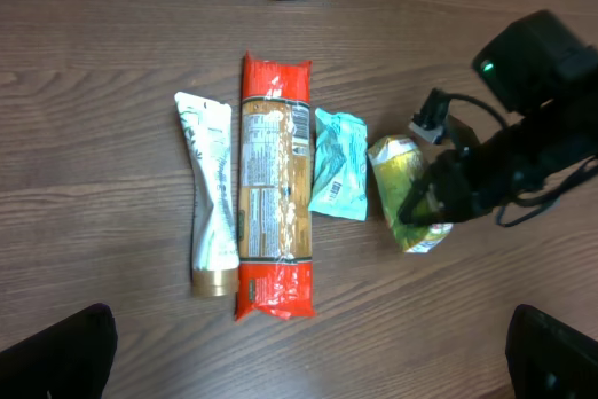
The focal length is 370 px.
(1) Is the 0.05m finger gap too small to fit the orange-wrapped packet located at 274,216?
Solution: yes
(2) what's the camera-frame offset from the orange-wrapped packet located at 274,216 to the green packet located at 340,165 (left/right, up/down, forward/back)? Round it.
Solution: right: 0.08m, up: 0.06m, forward: 0.04m
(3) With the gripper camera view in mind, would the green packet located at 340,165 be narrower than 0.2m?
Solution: yes
